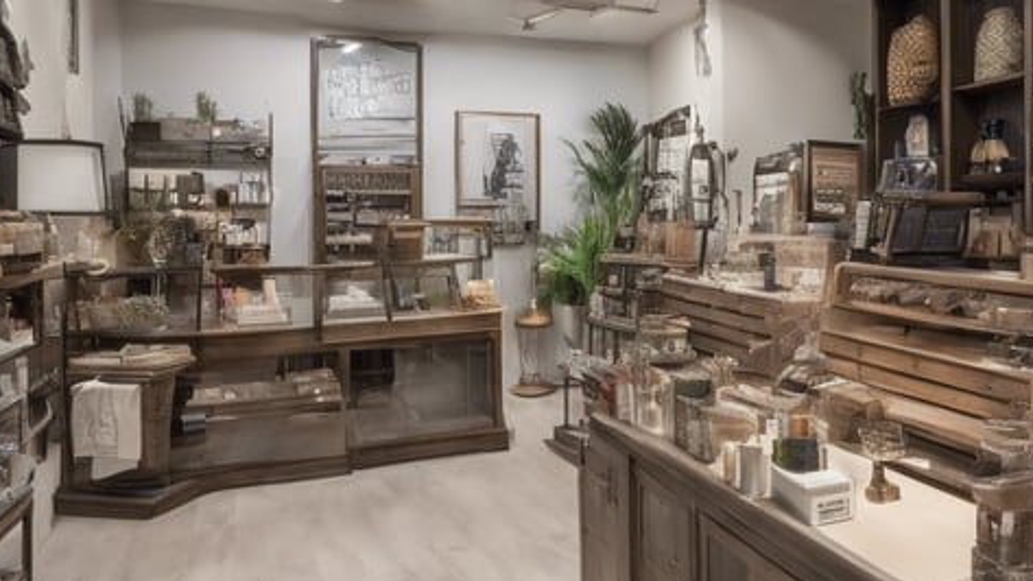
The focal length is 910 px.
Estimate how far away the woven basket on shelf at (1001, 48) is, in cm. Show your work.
Edges: (998, 6), (998, 78)
Actual size ≈ 32.9 cm
Size in pixels = 78 − 6 = 72 px
Distance = focal length × actual size / size in pixels = 910 × 32.9 / 72 = 415.8 cm
